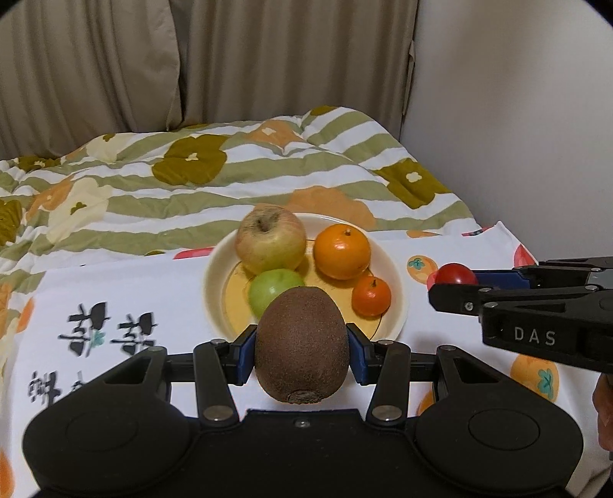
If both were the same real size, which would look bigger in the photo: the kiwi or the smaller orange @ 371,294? the kiwi
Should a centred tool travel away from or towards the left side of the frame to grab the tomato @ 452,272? away from
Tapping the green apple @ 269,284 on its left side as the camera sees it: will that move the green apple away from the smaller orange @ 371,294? no
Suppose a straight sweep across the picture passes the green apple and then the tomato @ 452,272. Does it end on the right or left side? right
